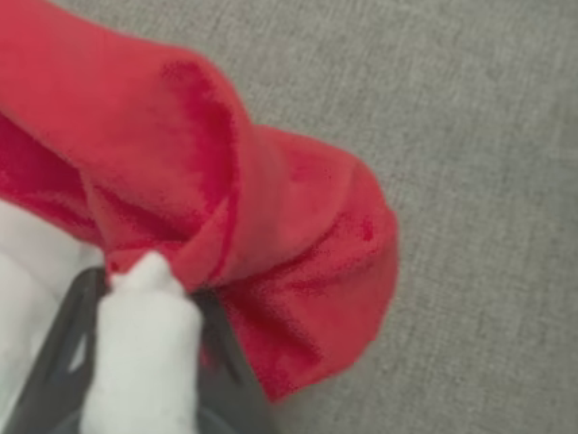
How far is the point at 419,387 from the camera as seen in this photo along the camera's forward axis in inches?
5.73

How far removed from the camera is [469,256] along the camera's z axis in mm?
165

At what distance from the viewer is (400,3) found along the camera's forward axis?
7.94 inches

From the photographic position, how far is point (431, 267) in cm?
16.1

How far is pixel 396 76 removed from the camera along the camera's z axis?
18.7 cm

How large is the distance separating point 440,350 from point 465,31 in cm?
9.5

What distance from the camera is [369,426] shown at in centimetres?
13.9

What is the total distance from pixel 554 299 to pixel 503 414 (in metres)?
0.031

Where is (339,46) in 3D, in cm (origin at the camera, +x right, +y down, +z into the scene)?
(1.3, -4.6, 19.0)

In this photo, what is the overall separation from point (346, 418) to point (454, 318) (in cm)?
3.4

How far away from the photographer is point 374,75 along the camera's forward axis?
187mm

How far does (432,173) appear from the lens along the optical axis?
174 millimetres

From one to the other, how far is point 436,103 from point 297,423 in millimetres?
93

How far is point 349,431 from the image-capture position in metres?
0.137

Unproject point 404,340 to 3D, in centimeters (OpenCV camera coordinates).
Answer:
(2.4, 2.6, 15.0)

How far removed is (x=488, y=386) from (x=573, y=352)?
22 millimetres

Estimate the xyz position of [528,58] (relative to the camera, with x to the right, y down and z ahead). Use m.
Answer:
(0.062, -0.042, 0.200)
